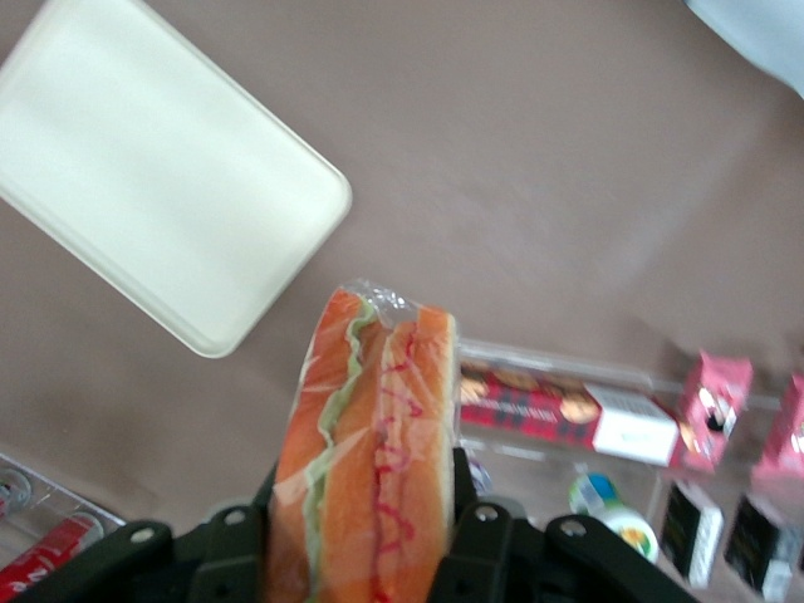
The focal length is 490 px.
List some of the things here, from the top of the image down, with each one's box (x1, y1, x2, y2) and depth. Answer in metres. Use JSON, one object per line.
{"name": "white plastic tray", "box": [0, 0, 350, 357], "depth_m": 0.538}
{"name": "clear plastic bin", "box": [461, 340, 804, 603], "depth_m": 0.563}
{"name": "pink snack bag", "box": [678, 352, 752, 472], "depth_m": 0.499}
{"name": "red plaid cookie box", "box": [461, 364, 680, 466], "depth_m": 0.456}
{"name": "clear plastic bin", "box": [0, 454, 124, 567], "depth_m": 0.597}

